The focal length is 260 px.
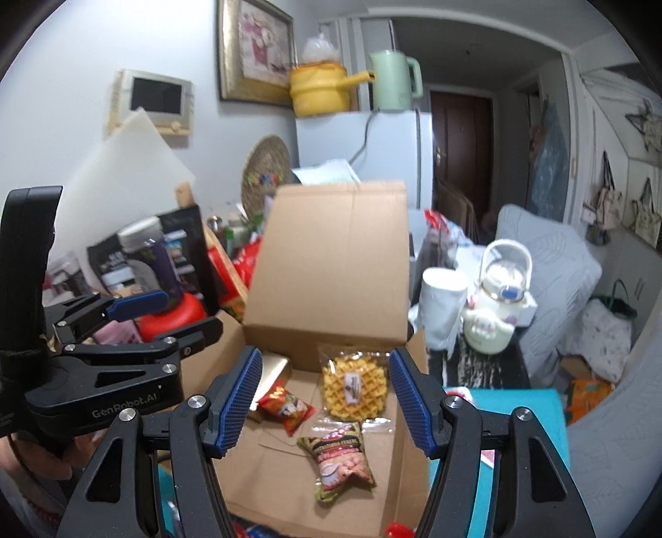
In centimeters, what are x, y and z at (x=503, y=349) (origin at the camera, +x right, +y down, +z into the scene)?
(33.2, 12.7, 37.9)

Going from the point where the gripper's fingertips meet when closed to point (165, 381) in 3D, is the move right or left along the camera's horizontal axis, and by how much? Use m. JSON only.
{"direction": "left", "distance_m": 0.072}

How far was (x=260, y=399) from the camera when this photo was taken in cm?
28.9

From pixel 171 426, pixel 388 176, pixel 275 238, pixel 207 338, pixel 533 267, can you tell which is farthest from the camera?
pixel 388 176

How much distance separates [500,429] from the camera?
0.061 meters

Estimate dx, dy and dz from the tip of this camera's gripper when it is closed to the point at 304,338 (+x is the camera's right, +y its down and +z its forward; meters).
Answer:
(-0.029, 0.040, 0.209)

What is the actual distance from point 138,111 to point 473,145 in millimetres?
3776

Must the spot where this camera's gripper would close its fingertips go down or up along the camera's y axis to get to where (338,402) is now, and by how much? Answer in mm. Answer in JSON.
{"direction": "down", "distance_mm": 116}

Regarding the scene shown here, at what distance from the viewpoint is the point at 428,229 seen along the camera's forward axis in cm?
61.1

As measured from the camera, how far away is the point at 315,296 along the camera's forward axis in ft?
1.130

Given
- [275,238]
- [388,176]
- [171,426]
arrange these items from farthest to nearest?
[388,176] > [275,238] > [171,426]

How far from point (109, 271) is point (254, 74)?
2.352 feet

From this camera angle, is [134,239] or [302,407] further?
[302,407]

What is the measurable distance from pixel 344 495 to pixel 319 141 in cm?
99.0

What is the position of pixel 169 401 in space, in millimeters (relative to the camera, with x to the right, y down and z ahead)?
(-72, 55, 93)

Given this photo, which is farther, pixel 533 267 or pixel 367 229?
pixel 533 267

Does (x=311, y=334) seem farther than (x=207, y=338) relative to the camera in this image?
Yes

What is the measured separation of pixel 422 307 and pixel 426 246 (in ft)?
0.846

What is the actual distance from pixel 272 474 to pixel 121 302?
251 mm

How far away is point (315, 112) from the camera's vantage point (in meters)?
0.771

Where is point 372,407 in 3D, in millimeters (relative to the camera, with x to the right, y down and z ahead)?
(59, 160, 292)

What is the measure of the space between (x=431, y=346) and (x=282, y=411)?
10.71 inches

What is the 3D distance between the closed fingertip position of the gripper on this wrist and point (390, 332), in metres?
0.198

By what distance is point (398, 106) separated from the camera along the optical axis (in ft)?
2.269

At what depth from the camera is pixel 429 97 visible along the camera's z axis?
2.627 m

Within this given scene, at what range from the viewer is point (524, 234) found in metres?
0.530

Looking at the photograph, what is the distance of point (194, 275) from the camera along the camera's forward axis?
0.352m
